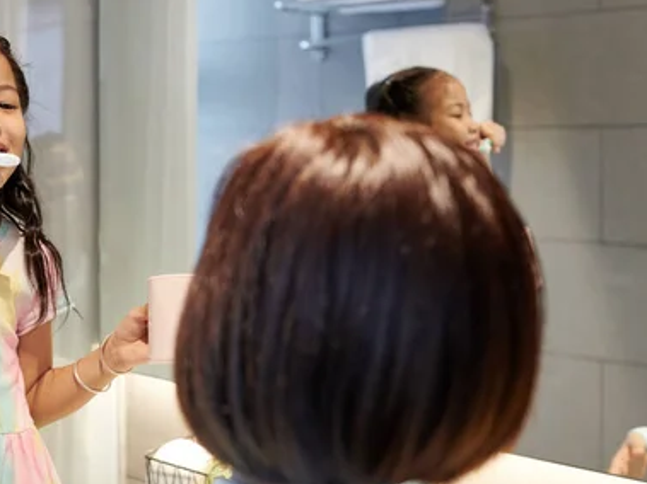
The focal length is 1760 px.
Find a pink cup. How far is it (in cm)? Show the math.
Pixel: (166, 314)
Edges: (159, 363), (171, 275)
Size in the image = √((171 − 159)² + (363 − 275)²) = 89 px
True size ≈ 7.7 cm
Depth = focal length × true size / size in the image = 1760 × 7.7 / 89 = 152.3 cm
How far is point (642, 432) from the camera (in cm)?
151.2
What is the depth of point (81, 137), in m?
1.978
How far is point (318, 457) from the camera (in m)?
0.991
